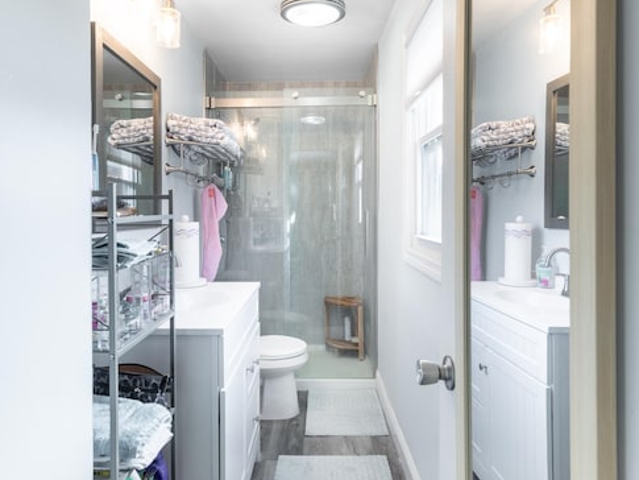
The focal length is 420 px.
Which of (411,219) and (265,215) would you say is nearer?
(411,219)

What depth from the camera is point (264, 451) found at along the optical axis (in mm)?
2305

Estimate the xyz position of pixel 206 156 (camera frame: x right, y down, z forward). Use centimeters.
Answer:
(-69, -51, 253)

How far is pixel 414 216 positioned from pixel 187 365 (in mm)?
1273

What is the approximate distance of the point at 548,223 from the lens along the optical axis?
617 mm

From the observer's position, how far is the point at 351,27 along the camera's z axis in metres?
2.66

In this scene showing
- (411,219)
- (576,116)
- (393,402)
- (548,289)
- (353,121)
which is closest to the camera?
(576,116)

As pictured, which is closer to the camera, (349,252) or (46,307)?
(46,307)

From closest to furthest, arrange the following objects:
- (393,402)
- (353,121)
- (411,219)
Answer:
1. (411,219)
2. (393,402)
3. (353,121)

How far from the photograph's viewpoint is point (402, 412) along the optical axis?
2.26m

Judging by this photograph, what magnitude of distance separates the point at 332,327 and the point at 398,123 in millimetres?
1601

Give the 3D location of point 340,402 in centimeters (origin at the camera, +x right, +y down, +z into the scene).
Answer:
(14, 111, 291)

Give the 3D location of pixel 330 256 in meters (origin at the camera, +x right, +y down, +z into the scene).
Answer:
(0.07, 0.12, 3.17)

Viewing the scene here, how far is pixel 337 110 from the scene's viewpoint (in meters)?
3.08

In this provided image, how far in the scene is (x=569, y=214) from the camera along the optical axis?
0.53 meters

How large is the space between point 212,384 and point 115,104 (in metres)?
1.11

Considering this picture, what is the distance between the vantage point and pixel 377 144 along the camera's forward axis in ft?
10.2

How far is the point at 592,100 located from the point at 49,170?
76 centimetres

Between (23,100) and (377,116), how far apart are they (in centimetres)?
271

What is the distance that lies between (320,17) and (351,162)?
1.04 metres

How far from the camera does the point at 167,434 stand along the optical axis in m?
1.21

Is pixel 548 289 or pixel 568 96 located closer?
pixel 568 96

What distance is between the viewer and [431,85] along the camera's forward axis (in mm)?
1781
